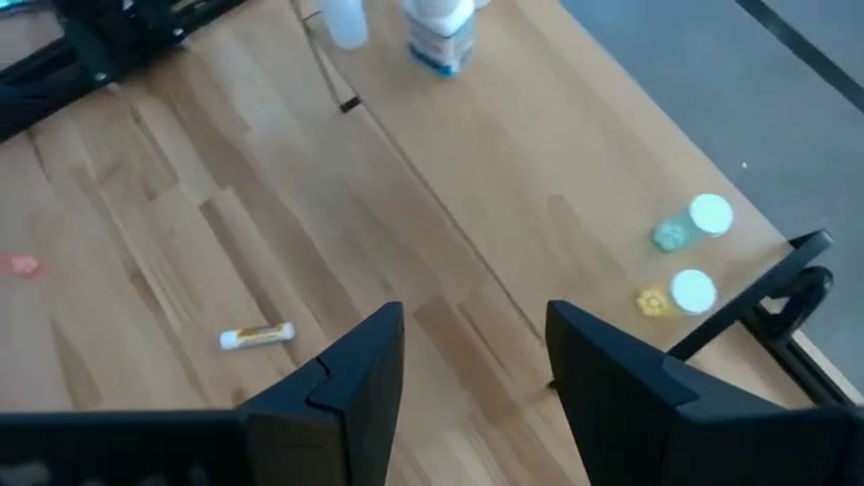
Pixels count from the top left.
Prompt: Cutting the print down the middle and keeping only the left piece, would you still have most of the small green-capped vial at (671, 235)?
Response: no

Prompt: Suppose two copies of the yellowish vial at (654, 303) slid sideways at the same speed in opposite directions. Which way, right or left, is the one that exits the photo first going?
Response: right

